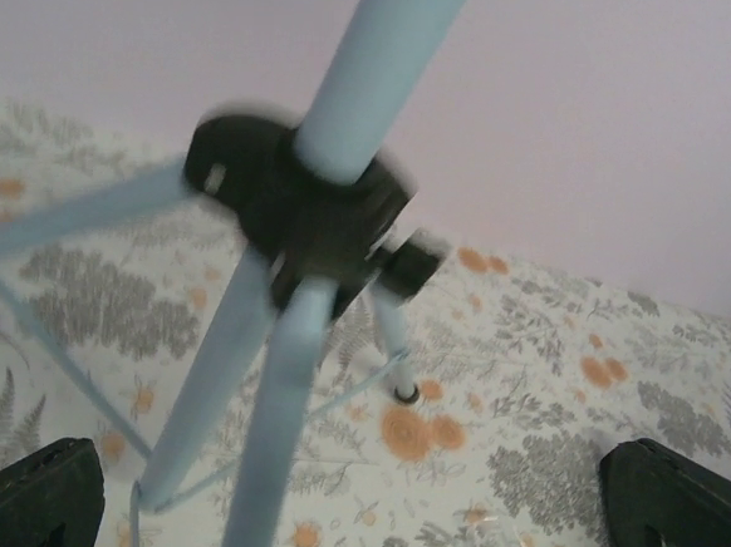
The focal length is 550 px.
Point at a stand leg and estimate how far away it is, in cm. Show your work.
Pixel: (298, 338)
Endpoints: (251, 421), (300, 433)
Size in the image = √((300 - 251)² + (433 - 421)²) = 50 px
True size ≈ 1.2 cm
Distance from the camera = focal length × true size / size in the image = 550 × 1.2 / 50 = 13.2 cm
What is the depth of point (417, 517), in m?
0.381
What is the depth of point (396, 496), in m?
0.384
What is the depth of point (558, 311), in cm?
63.9
